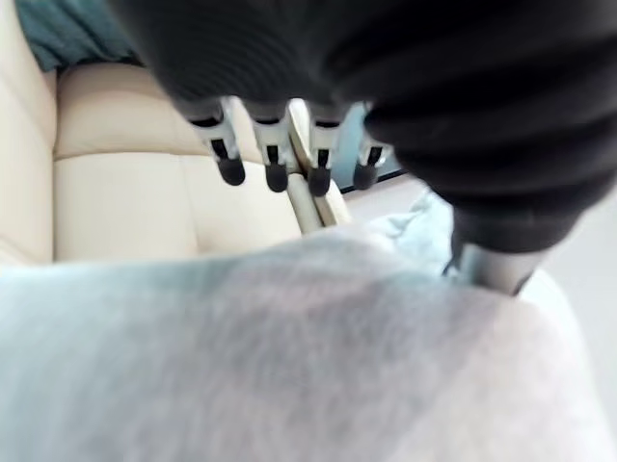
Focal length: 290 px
camera range to the grey cushion at (289, 356)	8.1cm
further back: the spot at (535, 271) or the spot at (530, 248)	The spot at (535, 271)
viewer distance to the spot at (72, 381)	8.0cm
nearer item, the spot at (327, 378) vs the spot at (328, 249)	The spot at (327, 378)
the spot at (569, 374) distance to camera	7.5cm
